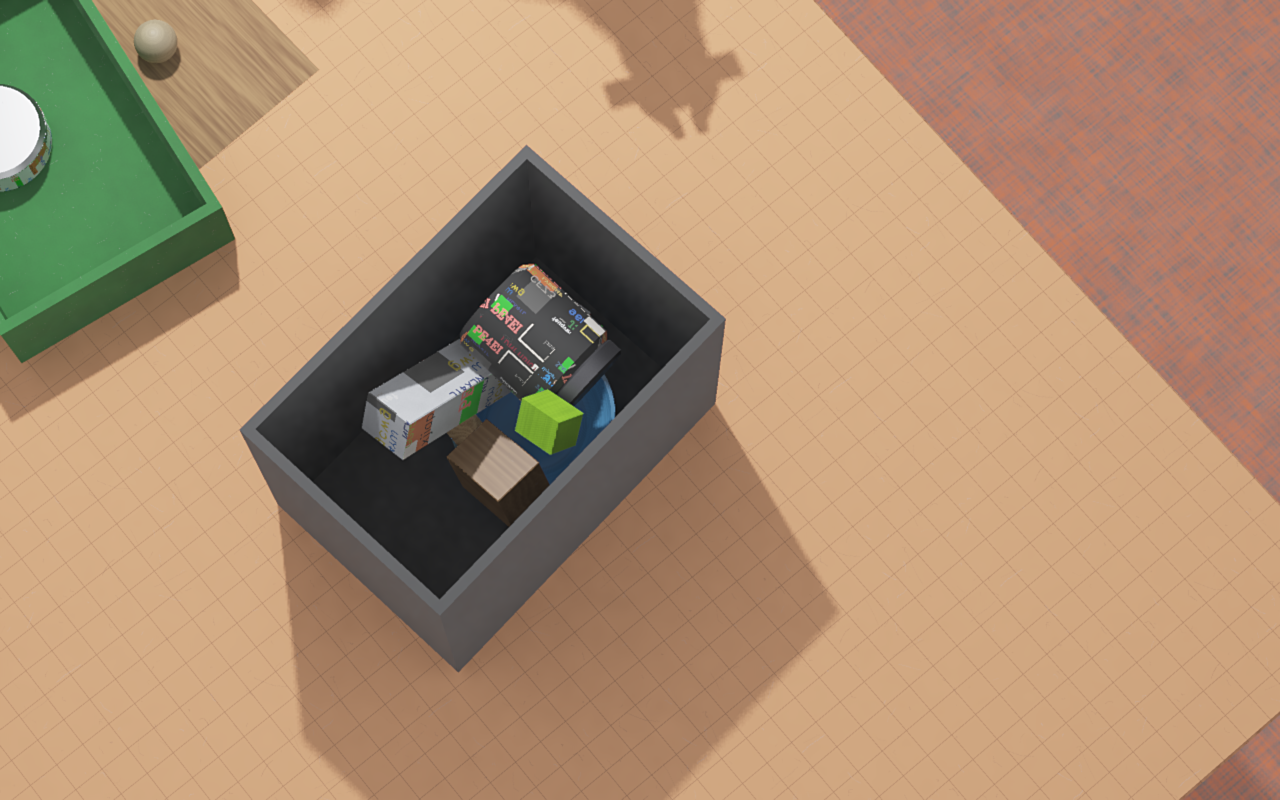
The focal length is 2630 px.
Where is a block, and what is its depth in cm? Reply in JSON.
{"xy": [549, 422], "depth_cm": 192.5}
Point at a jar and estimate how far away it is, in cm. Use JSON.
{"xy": [538, 338], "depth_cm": 195.2}
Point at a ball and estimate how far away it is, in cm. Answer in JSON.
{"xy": [155, 41], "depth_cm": 217.6}
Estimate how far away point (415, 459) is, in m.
2.109
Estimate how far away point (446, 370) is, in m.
1.987
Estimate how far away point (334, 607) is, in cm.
207.8
